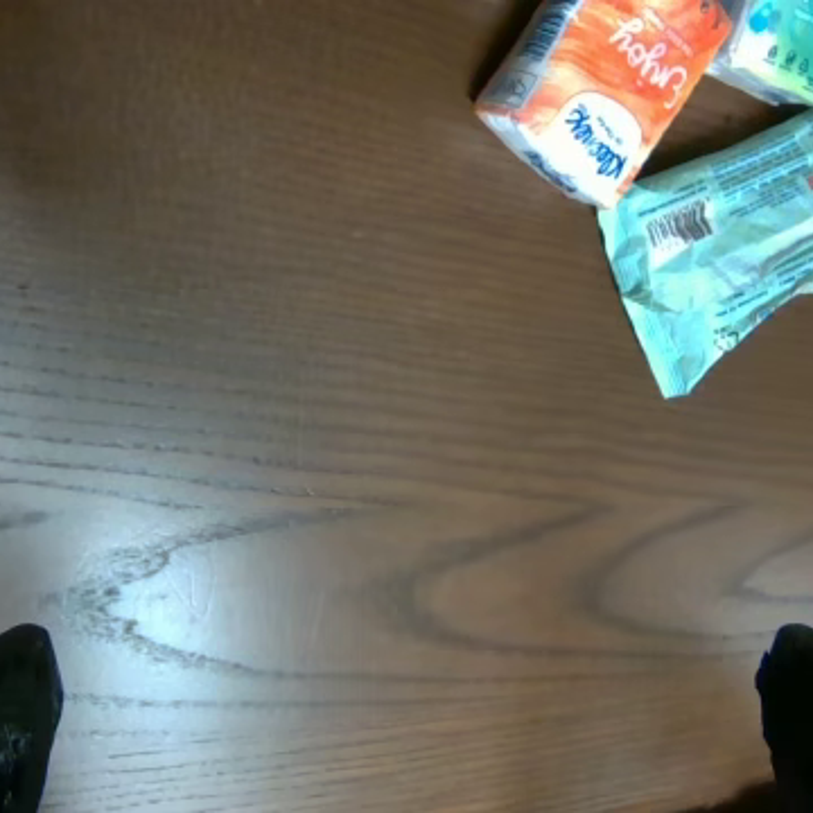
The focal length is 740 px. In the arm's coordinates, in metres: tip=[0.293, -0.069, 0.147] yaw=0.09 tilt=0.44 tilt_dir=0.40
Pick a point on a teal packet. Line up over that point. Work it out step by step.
Teal packet: pixel (746, 229)
Where the gripper would land: (197, 366)
Gap right in the image ≈ 0.188 m
Gap up in the image ≈ 0.041 m
Image right, in the arm's axes = (cos(yaw), sin(yaw)) = (cos(0.09), sin(0.09)) = (0.996, 0.090)
Image up, in the arm's axes = (-sin(yaw), cos(yaw)) = (-0.090, 0.996)
Move = gap right × image right + gap up × image up = 0.188 × (0.996, 0.090) + 0.041 × (-0.090, 0.996) = (0.184, 0.058) m
Target = tip + move = (0.293, -0.069) + (0.184, 0.058) = (0.477, -0.011) m
Distance to move = √(0.184² + 0.058²) = 0.193 m
Lined up before moving (within 0.02 m)? 0.193 ≥ 0.02, so no
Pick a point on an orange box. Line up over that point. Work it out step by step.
Orange box: pixel (595, 80)
Where the gripper would land: (197, 366)
Gap right in the image ≈ 0.116 m
Gap up in the image ≈ 0.086 m
Image right, in the arm's axes = (cos(yaw), sin(yaw)) = (cos(0.09), sin(0.09)) = (0.996, 0.090)
Image up, in the arm's axes = (-sin(yaw), cos(yaw)) = (-0.090, 0.996)
Move = gap right × image right + gap up × image up = 0.116 × (0.996, 0.090) + 0.086 × (-0.090, 0.996) = (0.108, 0.096) m
Target = tip + move = (0.293, -0.069) + (0.108, 0.096) = (0.401, 0.027) m
Distance to move = √(0.108² + 0.096²) = 0.144 m
Lined up before moving (within 0.02 m)? 0.144 ≥ 0.02, so no
